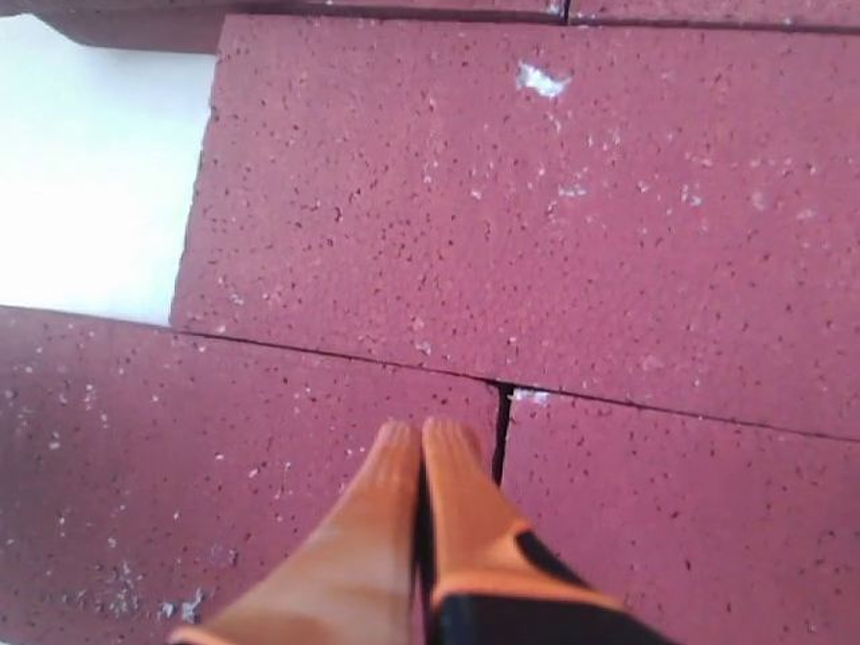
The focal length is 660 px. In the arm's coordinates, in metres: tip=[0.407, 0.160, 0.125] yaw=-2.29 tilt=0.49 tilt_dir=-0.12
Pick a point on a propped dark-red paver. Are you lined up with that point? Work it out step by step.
Propped dark-red paver: at (610, 214)
Where the gripper would land: (506, 405)
Gap right in the image ≈ 0.032 m
Gap up in the image ≈ 0.062 m
Image right, in the arm's axes = (cos(yaw), sin(yaw)) = (cos(-2.29), sin(-2.29)) = (-0.659, -0.752)
Image up, in the arm's axes = (-sin(yaw), cos(yaw)) = (0.752, -0.659)
Move = gap right × image right + gap up × image up = 0.032 × (-0.659, -0.752) + 0.062 × (0.752, -0.659) = (0.026, -0.065) m
New position = tip + move = (0.407, 0.160) + (0.026, -0.065) = (0.433, 0.095) m
Length of the move = √(0.026² + (-0.065)²) = 0.070 m
Lined up (within 0.02 m)? 0.070 ≥ 0.02, so no
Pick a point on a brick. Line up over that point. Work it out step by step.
Brick: at (171, 462)
Where the gripper would land: (506, 405)
Gap right in the image ≈ -0.120 m
Gap up in the image ≈ -0.025 m
Image right, in the arm's axes = (cos(yaw), sin(yaw)) = (cos(-2.29), sin(-2.29)) = (-0.659, -0.752)
Image up, in the arm's axes = (-sin(yaw), cos(yaw)) = (0.752, -0.659)
Move = gap right × image right + gap up × image up = -0.120 × (-0.659, -0.752) + (-0.025) × (0.752, -0.659) = (0.060, 0.107) m
New position = tip + move = (0.407, 0.160) + (0.060, 0.107) = (0.467, 0.267) m
Length of the move = √(0.060² + 0.107²) = 0.123 m
Lined up before the move (within 0.02 m)? 0.123 ≥ 0.02, so no
